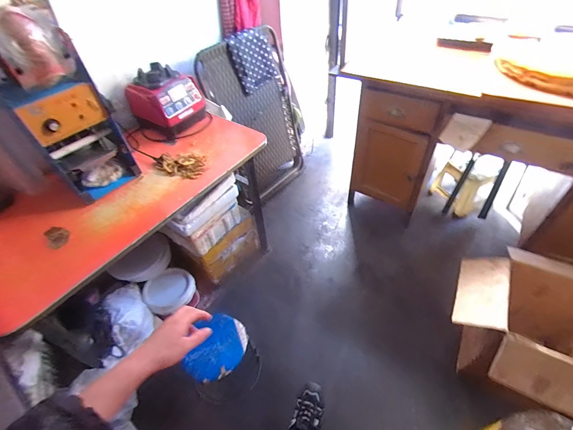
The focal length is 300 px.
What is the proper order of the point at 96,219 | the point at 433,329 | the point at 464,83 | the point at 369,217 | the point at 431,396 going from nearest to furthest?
1. the point at 96,219
2. the point at 431,396
3. the point at 433,329
4. the point at 464,83
5. the point at 369,217

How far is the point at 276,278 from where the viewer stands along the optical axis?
168.1 cm

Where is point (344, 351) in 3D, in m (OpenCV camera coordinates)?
(0.267, 0.628, 1.378)

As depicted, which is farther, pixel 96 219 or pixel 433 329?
pixel 433 329

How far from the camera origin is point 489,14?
1351 millimetres

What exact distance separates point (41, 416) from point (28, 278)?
1.066m

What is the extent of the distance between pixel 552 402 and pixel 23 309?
1.841 metres

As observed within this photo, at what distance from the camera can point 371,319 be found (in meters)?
1.457

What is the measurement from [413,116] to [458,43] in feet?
1.503

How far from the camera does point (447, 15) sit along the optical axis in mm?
1441

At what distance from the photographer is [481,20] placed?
137.3 cm

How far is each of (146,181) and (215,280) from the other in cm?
63.5

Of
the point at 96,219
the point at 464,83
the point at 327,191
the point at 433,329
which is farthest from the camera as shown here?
the point at 327,191

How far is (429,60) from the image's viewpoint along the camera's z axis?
1548 millimetres

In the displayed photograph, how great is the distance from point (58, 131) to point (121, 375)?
988mm

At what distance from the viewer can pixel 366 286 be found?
5.152 ft

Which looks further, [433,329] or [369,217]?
[369,217]

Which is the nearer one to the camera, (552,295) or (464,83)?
(552,295)

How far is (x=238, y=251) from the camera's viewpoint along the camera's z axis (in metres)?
1.614

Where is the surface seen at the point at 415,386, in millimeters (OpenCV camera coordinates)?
(534, 713, 1241)

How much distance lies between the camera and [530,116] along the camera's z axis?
113.1cm

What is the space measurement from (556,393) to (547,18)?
1.465 m

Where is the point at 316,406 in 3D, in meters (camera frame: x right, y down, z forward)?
(0.111, 0.698, 1.092)
